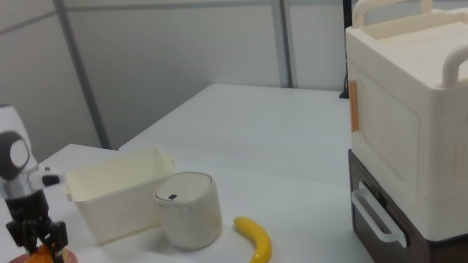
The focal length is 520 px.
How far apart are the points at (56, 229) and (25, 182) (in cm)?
11.3
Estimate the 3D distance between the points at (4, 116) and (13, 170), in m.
0.112
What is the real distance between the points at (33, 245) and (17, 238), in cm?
3.4
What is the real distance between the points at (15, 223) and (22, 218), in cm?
7.8
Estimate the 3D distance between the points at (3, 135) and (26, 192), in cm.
14.0
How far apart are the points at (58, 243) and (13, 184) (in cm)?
15.2
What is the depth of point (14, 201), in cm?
104.9
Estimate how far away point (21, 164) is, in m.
0.962
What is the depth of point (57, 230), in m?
1.075
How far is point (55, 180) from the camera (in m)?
1.064
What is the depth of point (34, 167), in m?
1.047
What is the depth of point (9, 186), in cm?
102.2
